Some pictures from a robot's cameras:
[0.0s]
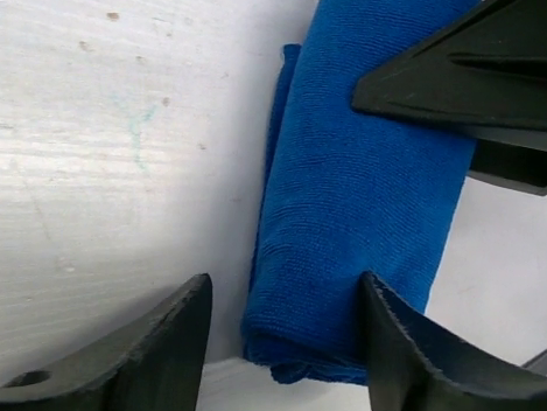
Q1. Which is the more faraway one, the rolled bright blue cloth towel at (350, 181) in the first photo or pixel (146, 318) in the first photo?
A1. The rolled bright blue cloth towel at (350, 181) in the first photo is further away.

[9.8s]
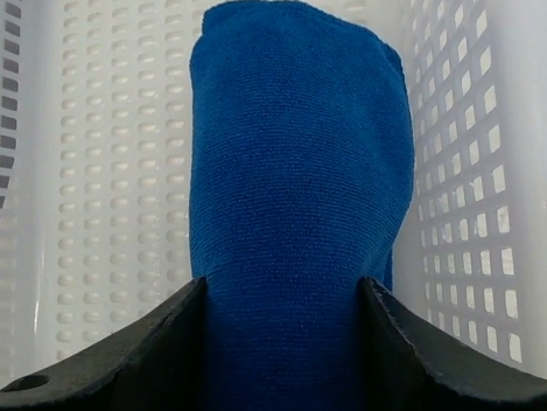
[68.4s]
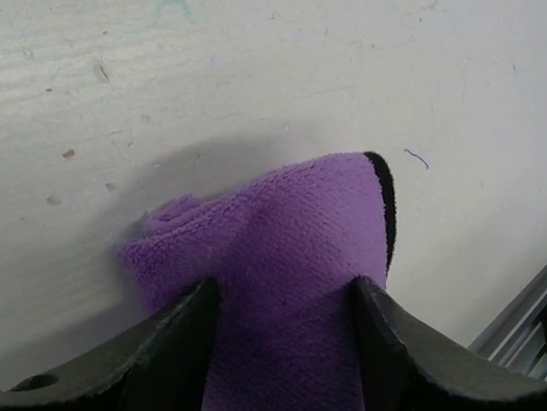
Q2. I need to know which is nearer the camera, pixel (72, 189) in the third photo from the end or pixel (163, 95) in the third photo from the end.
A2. It's pixel (72, 189) in the third photo from the end.

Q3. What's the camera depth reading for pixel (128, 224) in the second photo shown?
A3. 23.9 cm or so.

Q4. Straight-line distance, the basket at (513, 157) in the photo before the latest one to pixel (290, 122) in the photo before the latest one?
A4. About 10.3 cm.

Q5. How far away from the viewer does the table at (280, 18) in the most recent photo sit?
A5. That's 19.5 cm.

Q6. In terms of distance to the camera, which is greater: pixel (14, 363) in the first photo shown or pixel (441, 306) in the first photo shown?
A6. I think pixel (441, 306) in the first photo shown.

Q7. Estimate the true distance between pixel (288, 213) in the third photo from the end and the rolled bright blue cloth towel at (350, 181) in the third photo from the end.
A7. That's roughly 2.3 cm.

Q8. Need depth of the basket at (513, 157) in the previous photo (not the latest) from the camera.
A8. Approximately 18.0 cm.

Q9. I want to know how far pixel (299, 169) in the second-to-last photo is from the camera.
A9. Pixel (299, 169) in the second-to-last photo sits about 13.2 cm away.

